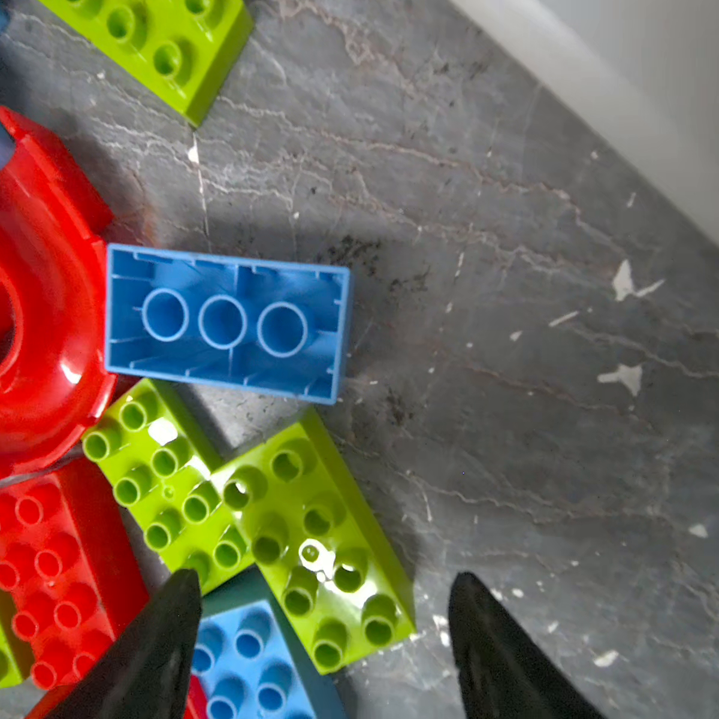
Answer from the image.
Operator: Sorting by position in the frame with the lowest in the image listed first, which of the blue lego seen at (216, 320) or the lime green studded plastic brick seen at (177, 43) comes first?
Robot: the blue lego
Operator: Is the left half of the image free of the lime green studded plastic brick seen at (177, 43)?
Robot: no
